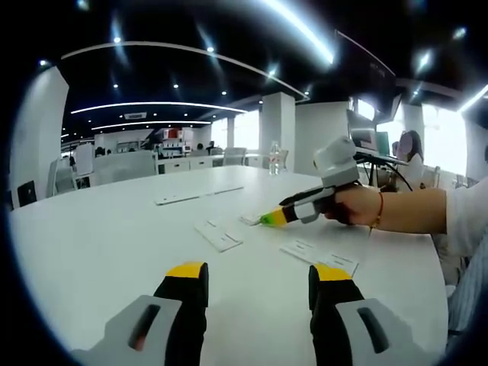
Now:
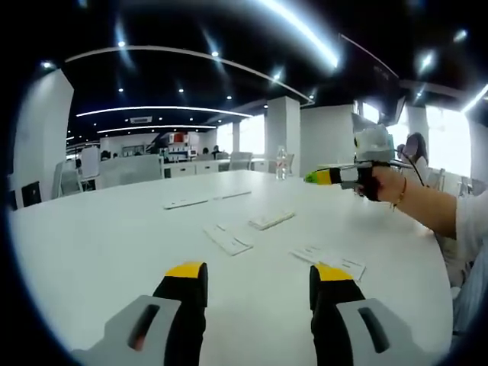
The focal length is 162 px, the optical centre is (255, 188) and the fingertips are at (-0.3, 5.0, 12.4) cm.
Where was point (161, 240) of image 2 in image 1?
[153, 236]
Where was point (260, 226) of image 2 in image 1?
[250, 222]
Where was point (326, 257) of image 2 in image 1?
[319, 254]
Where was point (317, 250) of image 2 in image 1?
[309, 247]
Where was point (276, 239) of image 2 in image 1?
[266, 234]
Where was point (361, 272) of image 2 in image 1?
[353, 269]
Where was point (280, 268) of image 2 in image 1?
[271, 265]
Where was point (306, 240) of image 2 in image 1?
[297, 236]
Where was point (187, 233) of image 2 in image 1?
[179, 229]
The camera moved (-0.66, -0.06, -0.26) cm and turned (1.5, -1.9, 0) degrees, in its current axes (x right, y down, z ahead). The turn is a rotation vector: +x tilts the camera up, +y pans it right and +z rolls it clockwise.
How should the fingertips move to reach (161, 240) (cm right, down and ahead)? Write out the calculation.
Same point in image 1: (153, 236)
Lens distortion: too large to triangulate
Estimated depth ≈ 23.4 cm
Right of the camera ≈ -16.3 cm
Down from the camera ≈ 9.0 cm
From the fingertips = (right, down, depth) - fingertips = (-16.3, 9.0, 23.4) - (-0.3, 5.0, 12.4) = (-16.0, 4.0, 11.0) cm
Is that point where the fingertips would close? no
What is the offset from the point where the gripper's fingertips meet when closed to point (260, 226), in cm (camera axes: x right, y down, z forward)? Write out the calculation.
Same point in image 1: (250, 222)
Lens distortion: small
With the camera's turn undone = (250, 222) rotated by (-1.5, 1.9, 0) degrees = (255, 226)
Disparity in x = 255 - 260 = -5 px, too small to triangulate
Estimated depth ≈ 30.2 cm
Right of the camera ≈ 1.0 cm
Down from the camera ≈ 7.4 cm
From the fingertips = (right, down, depth) - fingertips = (1.0, 7.4, 30.2) - (-0.3, 5.0, 12.4) = (1.3, 2.4, 17.8) cm
Is that point where the fingertips would close? no
